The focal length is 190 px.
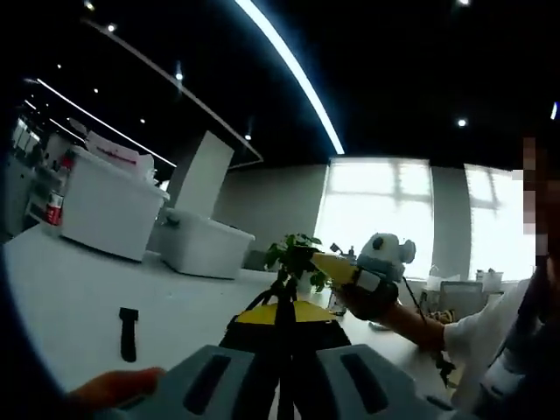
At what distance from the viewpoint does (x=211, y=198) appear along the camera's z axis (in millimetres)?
2783

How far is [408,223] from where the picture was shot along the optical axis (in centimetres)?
205.4

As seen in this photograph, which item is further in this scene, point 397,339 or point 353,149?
point 353,149

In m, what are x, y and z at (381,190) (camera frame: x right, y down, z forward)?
(1.378, -0.339, 2.438)

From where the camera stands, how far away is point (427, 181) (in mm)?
2004

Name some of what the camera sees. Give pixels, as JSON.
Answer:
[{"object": "black cable", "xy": [283, 302]}, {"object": "white table", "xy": [79, 306]}, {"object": "green plant", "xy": [293, 255]}, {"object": "black Velcro strap", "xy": [129, 332]}]

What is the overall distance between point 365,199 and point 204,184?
2470 millimetres

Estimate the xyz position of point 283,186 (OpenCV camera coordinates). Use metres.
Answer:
(-0.085, -0.537, 3.701)

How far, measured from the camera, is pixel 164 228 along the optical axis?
2.316 ft

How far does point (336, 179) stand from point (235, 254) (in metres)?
2.60

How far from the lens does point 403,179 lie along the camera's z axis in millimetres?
2249

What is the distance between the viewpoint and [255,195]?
412.4 cm

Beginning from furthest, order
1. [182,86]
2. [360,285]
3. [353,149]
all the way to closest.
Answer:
[353,149] > [182,86] > [360,285]

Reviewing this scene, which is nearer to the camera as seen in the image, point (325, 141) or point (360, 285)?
point (360, 285)

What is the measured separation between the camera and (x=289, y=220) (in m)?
3.29

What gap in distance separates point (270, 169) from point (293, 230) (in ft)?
5.49

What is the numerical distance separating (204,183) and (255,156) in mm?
1346

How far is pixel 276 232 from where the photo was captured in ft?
11.05
